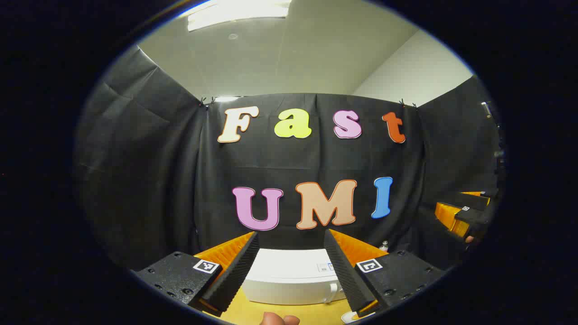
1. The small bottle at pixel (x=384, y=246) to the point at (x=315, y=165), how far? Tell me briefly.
I'd say 0.684 meters.
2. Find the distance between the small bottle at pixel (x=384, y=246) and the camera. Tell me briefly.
Approximately 0.549 meters.
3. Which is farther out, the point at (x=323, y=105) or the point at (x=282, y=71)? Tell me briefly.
The point at (x=282, y=71) is further away.
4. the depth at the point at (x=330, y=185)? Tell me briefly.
Close to 0.762 meters.
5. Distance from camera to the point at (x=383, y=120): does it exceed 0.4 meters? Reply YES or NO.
YES
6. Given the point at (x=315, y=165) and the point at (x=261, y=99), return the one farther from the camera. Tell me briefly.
The point at (x=261, y=99), it's more distant.
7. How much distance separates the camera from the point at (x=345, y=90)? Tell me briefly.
About 2.097 meters from the camera.
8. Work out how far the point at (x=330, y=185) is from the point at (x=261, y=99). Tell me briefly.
About 0.849 meters apart.
